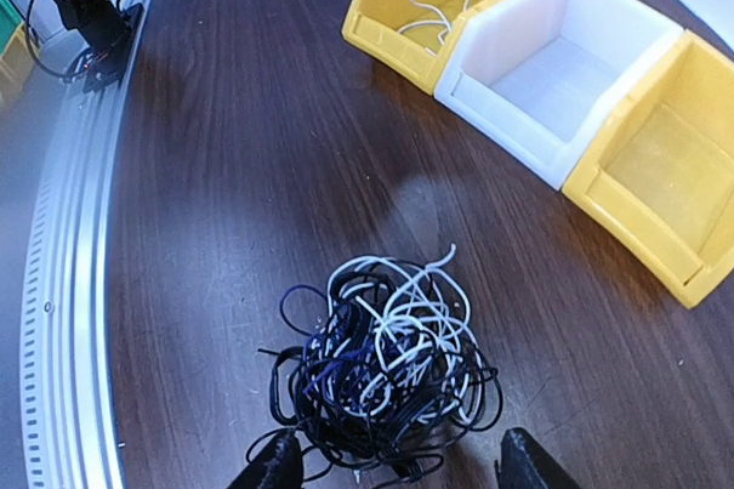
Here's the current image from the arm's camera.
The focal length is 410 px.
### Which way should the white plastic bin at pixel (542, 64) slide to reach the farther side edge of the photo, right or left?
left

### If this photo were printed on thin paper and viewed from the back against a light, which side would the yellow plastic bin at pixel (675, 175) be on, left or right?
left

